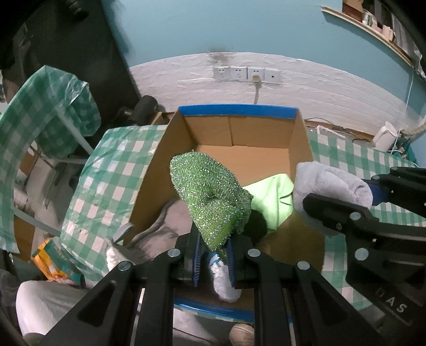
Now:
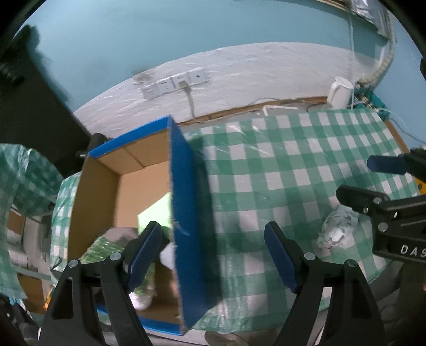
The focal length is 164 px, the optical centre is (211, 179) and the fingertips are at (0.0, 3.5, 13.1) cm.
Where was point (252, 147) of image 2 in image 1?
[335, 163]
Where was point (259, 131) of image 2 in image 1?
[341, 151]
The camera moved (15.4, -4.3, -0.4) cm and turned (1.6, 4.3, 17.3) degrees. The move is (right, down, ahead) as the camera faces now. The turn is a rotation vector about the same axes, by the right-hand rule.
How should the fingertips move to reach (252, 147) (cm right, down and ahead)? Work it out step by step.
In image 1: (335, 163)
Lens distortion: too large to triangulate
Depth by eye ≈ 31.9 cm
Right of the camera ≈ 8.2 cm
Down from the camera ≈ -6.4 cm
Offset = (right, down, depth) - fingertips = (8.2, -6.4, 31.9) - (0.0, 3.5, 13.1) = (8.2, -9.9, 18.8) cm
Between the fingers? no
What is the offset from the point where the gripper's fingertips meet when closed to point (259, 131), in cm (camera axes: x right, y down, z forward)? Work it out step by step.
In image 1: (341, 151)
Lens distortion: too large to triangulate
Depth by eye ≈ 33.0 cm
Right of the camera ≈ 10.3 cm
Down from the camera ≈ -10.3 cm
Offset = (right, down, depth) - fingertips = (10.3, -10.3, 33.0) - (0.0, 3.5, 13.1) = (10.3, -13.8, 19.9) cm
Between the fingers? no
